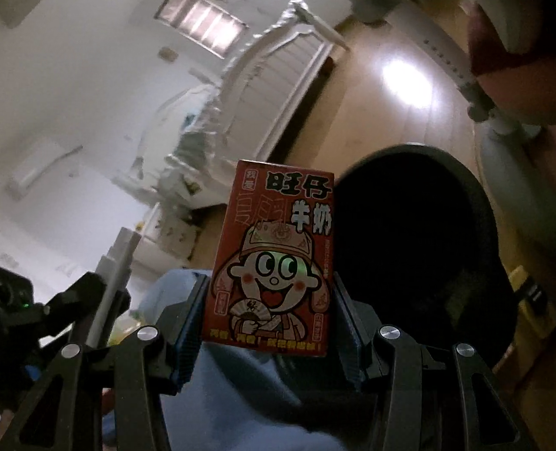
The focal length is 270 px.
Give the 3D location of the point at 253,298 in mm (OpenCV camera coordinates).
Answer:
(-10, 29, 104)

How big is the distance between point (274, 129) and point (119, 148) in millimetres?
2349

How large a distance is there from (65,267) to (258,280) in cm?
241.4

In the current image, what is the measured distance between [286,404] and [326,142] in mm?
1504

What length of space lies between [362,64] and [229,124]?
104.4 cm

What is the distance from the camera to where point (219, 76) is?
347.4 cm

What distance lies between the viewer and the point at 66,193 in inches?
92.29

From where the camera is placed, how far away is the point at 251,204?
11.9cm

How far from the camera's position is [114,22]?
2389 mm

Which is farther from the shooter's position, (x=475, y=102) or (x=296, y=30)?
(x=296, y=30)

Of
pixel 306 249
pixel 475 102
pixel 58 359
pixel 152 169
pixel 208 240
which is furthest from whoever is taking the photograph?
pixel 152 169

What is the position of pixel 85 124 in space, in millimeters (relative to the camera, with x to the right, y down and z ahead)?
(-2496, -1303, 2674)

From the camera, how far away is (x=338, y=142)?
1405 mm

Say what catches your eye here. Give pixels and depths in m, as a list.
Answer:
- red printed milk carton [274,258]: 0.110 m
- white bed [280,71]: 1.773 m

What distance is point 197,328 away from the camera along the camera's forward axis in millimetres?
94

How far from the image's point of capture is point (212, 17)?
2.947 metres

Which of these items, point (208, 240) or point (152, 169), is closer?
point (208, 240)

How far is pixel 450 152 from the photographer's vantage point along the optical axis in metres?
0.740
